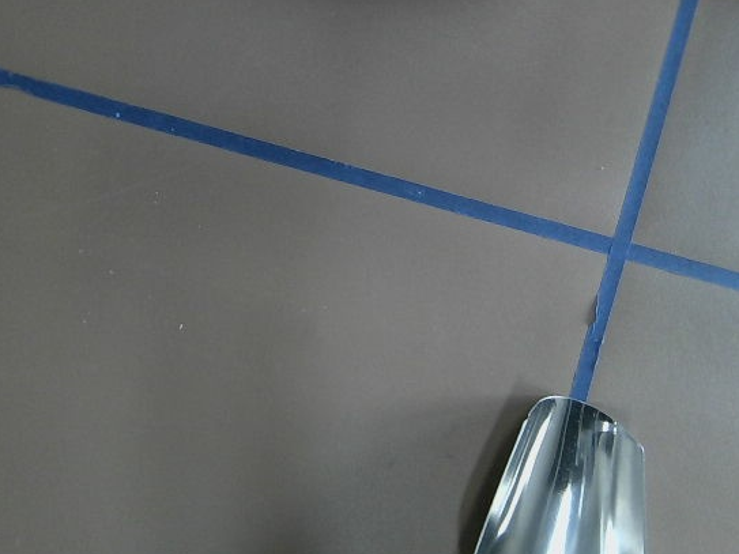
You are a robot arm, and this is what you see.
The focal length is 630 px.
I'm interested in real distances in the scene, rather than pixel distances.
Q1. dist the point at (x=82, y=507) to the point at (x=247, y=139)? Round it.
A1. 22 cm.

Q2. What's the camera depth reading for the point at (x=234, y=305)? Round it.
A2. 35 cm.

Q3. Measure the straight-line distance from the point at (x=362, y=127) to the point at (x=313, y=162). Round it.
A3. 3 cm.

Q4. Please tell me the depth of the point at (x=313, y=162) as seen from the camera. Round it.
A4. 35 cm.

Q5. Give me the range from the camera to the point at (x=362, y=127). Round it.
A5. 35 cm.

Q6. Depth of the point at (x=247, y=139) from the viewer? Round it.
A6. 34 cm.

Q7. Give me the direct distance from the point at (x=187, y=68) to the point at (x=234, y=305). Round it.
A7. 13 cm.

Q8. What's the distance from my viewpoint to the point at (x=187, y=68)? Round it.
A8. 34 cm.

